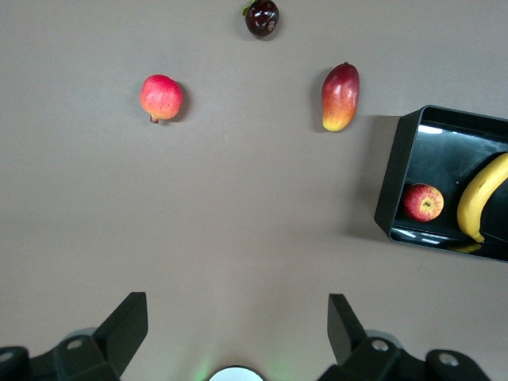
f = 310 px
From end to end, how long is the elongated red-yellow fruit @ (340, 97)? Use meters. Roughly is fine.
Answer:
It's about 0.12 m long.
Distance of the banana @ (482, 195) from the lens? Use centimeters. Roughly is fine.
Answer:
I'd estimate 59 cm.
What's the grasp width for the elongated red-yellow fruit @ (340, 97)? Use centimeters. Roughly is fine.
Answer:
6 cm
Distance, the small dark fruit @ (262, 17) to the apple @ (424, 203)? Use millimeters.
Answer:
The distance is about 448 mm.
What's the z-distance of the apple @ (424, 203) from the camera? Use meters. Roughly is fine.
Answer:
About 0.57 m.
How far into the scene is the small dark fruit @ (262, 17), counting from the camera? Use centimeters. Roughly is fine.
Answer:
It's about 54 cm away.
